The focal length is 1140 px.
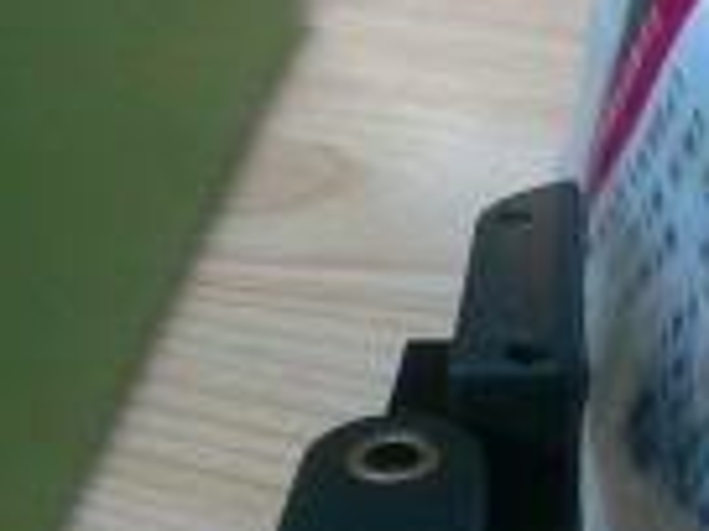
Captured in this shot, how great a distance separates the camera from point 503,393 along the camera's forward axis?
0.246 ft

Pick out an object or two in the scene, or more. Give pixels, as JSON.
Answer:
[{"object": "white sachet", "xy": [695, 393]}]

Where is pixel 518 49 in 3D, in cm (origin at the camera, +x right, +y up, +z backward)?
(2.6, 3.4, -17.8)

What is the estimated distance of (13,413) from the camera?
0.137 metres

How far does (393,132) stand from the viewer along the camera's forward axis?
17.5 centimetres

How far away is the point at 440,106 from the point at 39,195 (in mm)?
65

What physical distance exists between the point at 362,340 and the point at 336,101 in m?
0.044

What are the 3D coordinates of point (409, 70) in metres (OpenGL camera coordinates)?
(0.009, 0.031, -0.181)

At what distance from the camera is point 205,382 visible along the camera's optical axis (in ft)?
0.522

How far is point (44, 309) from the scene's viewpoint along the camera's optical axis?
0.140m

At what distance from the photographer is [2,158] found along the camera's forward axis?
0.420ft

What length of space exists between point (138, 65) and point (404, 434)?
8.6 centimetres

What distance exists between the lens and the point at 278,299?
6.44 inches

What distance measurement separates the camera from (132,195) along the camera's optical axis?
0.152m
